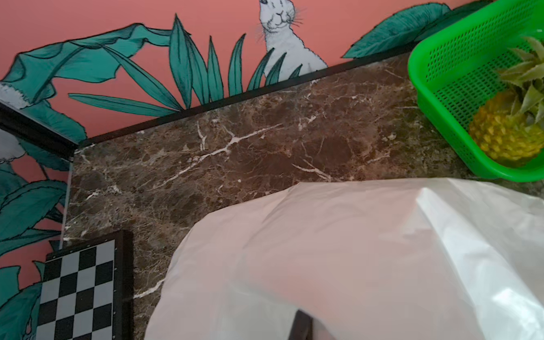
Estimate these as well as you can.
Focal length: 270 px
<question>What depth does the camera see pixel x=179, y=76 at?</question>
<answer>22.6 in</answer>
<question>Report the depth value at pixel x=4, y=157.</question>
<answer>22.5 in</answer>
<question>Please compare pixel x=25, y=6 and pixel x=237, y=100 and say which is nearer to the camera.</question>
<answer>pixel x=25, y=6</answer>
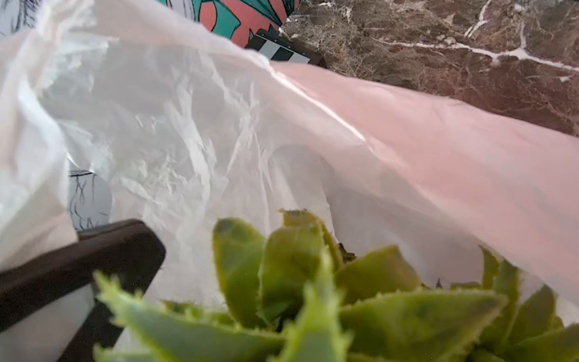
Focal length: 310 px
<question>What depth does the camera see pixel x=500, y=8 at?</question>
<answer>16.8 in</answer>
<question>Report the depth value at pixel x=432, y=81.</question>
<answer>16.6 in</answer>
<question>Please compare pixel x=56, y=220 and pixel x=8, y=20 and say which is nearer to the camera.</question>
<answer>pixel x=56, y=220</answer>
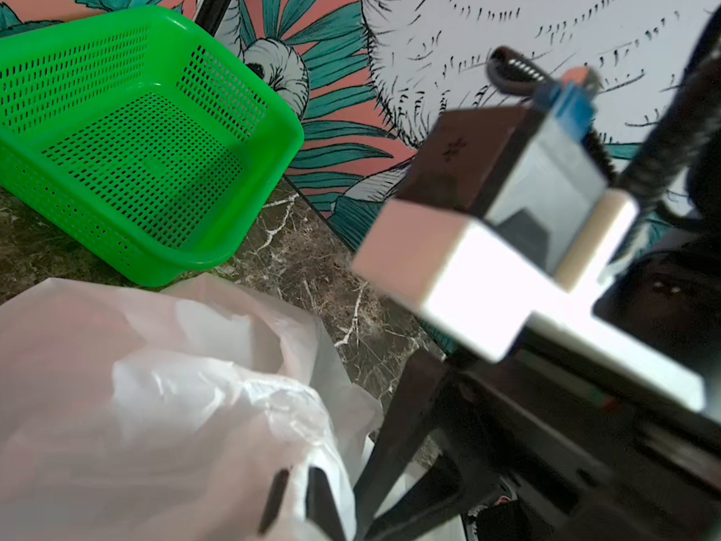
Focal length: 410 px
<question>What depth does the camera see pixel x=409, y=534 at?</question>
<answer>6.3 in</answer>
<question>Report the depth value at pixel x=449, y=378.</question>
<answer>6.1 in</answer>
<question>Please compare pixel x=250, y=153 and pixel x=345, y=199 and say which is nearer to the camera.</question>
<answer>pixel x=250, y=153</answer>
